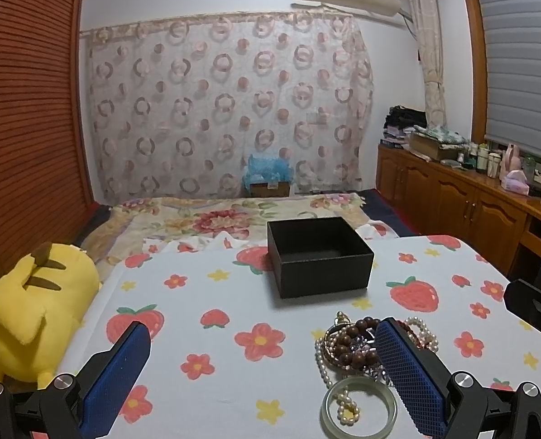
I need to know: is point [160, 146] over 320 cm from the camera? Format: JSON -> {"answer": false}
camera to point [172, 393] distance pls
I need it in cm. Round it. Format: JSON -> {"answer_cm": 22}
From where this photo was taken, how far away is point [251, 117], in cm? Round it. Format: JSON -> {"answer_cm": 209}
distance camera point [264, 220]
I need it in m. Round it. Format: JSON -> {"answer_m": 1.31}
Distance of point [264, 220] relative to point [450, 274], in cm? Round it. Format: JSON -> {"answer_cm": 98}
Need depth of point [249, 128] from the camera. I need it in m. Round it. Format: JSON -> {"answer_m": 2.12}
